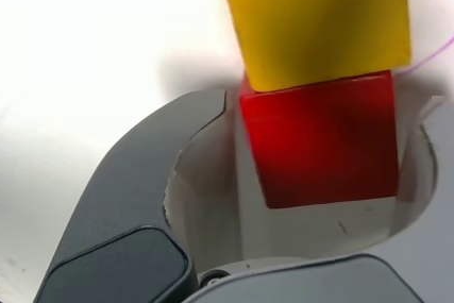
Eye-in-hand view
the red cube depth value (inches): 4.5
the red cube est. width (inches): 1.6
